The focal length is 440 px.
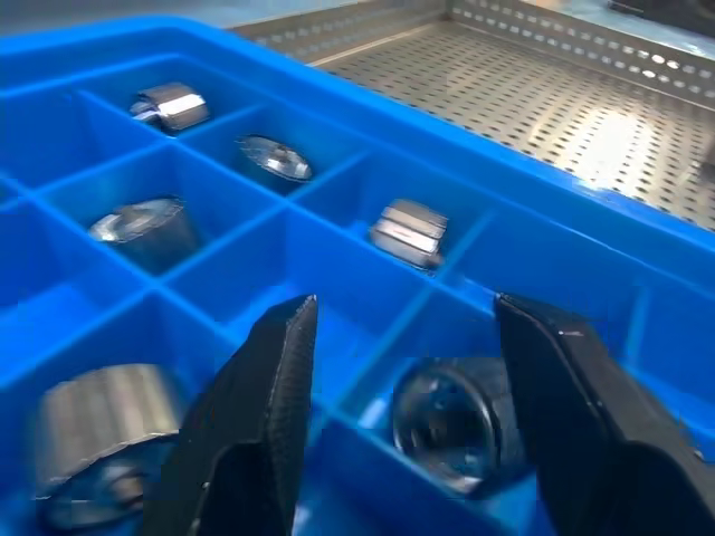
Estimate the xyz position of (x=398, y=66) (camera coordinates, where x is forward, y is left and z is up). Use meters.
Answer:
(0.464, -0.044, 0.218)

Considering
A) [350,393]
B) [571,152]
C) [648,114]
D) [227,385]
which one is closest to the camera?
[227,385]

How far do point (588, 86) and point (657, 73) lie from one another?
8.8cm

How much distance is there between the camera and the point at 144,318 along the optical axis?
0.121m

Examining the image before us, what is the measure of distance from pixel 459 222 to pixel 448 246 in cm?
1.1

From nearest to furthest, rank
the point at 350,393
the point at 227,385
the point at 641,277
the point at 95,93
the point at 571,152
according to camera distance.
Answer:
the point at 227,385, the point at 350,393, the point at 641,277, the point at 95,93, the point at 571,152

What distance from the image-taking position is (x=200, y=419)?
0.214 ft

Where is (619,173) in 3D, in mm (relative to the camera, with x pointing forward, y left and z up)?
(357, -215, 80)

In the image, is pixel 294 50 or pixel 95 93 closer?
pixel 95 93

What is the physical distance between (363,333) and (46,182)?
144 mm

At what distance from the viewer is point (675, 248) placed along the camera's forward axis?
0.440ft

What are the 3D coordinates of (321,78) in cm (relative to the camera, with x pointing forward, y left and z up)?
(18.2, 1.5, 8.0)

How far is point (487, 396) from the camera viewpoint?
0.334 ft

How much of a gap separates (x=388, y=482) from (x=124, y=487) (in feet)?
0.204

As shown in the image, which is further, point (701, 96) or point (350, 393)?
point (701, 96)

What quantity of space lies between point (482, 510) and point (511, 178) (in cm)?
10.8

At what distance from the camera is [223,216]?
0.172 meters

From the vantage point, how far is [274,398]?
0.219 feet

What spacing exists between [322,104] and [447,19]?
1.670 ft

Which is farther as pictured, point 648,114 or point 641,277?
point 648,114

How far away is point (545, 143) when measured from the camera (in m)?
0.378

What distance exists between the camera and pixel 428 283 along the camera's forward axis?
134 millimetres

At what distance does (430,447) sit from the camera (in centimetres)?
11.5
